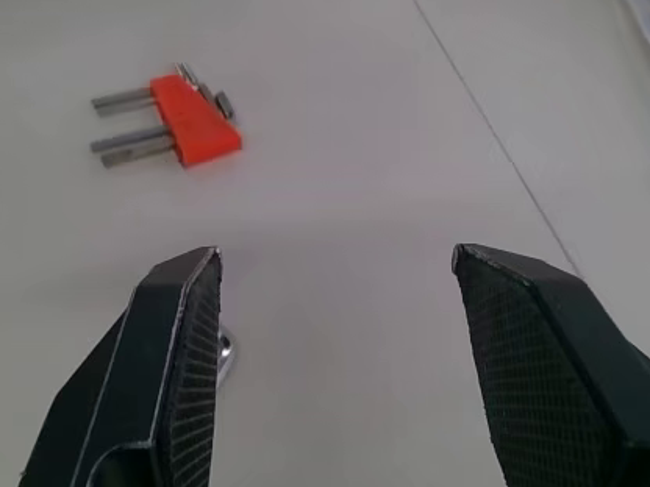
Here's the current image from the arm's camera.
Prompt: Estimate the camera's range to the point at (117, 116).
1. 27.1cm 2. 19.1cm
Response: 1

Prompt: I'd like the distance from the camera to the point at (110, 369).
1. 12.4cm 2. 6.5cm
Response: 2

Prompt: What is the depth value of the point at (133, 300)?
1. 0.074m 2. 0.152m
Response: 1

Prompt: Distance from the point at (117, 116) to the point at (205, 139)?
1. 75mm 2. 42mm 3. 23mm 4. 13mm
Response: 2

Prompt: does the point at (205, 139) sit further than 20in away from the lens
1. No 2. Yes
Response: 1

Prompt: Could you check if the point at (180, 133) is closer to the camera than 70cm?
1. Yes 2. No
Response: 1

